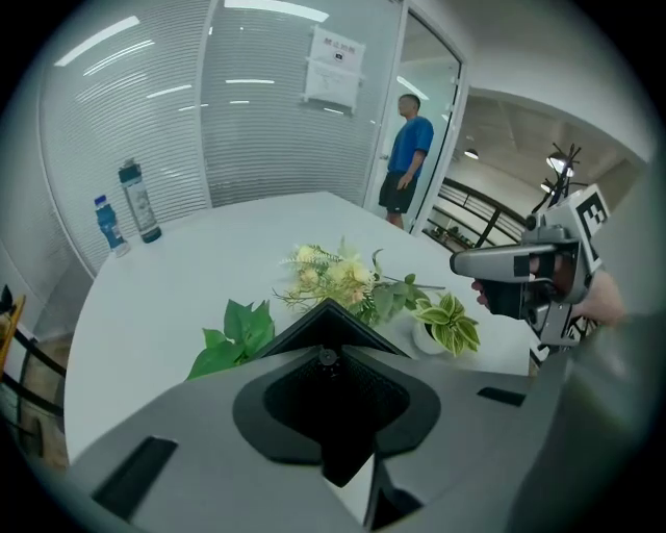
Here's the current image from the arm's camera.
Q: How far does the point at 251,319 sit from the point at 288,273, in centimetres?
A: approx 16.5 cm
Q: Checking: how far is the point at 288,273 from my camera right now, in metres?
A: Roughly 0.307 m from the viewpoint.
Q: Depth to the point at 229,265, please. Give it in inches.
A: Around 11.8 in.
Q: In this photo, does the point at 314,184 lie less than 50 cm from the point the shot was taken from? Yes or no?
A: No
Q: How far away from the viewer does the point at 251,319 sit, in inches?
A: 5.8 in or so.
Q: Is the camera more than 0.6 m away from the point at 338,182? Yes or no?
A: Yes
